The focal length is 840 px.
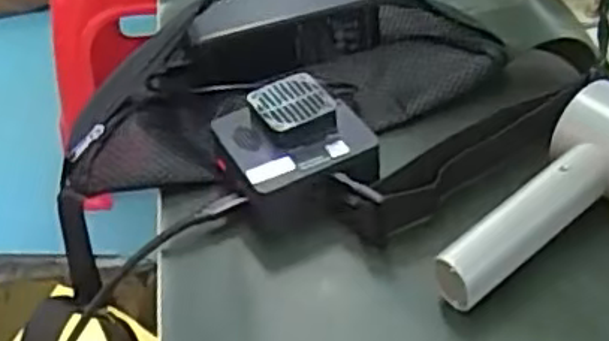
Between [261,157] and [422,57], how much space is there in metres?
0.147

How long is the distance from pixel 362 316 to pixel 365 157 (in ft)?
0.306

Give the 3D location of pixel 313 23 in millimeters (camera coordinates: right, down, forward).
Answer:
(6, -99, 563)

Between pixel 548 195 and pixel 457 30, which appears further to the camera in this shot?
pixel 457 30

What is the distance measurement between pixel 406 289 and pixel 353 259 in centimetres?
3.5

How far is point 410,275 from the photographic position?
1.461ft

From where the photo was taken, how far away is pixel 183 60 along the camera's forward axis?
583mm

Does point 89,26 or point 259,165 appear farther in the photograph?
point 89,26

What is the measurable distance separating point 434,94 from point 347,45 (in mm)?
75

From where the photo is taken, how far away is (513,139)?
0.486 meters

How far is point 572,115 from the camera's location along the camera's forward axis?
447 millimetres

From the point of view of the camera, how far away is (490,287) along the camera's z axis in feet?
1.358

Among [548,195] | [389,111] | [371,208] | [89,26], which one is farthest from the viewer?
[89,26]

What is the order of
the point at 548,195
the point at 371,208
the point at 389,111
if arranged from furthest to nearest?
the point at 389,111 > the point at 371,208 > the point at 548,195

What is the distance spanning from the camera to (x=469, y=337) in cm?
40.3

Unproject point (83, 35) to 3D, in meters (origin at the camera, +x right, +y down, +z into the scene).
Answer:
(-0.402, -0.247, 1.538)

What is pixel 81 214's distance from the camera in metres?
0.508

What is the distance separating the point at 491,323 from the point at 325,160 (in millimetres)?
127

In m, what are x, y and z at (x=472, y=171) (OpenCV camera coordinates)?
(0.096, 0.000, 0.481)

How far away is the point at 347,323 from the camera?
0.421m

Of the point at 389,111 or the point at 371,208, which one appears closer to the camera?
the point at 371,208

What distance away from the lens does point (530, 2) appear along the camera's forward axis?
2.058ft

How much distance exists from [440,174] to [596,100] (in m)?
0.092
